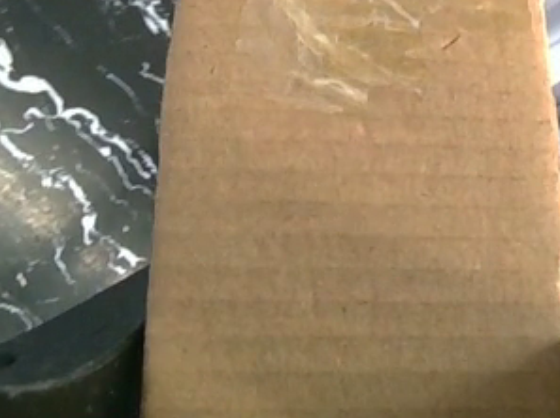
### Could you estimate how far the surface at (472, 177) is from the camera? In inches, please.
~3.5 inches

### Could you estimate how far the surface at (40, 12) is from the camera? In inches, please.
~21.8 inches

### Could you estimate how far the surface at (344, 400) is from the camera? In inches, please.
~3.4 inches

